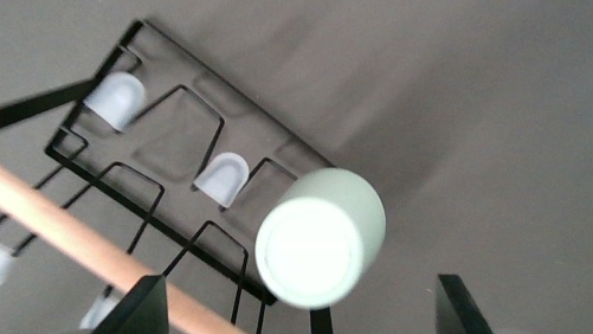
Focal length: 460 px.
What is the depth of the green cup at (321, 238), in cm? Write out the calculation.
Actual span ≈ 5.7 cm
Edge pixels: (276, 205), (365, 271)
Span in pixels = √((365 − 276)² + (271 − 205)²) = 111 px
Distance = focal length × actual span ÷ span in pixels = 460 × 5.7 ÷ 111 = 23.6 cm
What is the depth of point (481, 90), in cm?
38.3
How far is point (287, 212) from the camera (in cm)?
22.8
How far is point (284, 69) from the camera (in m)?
0.36
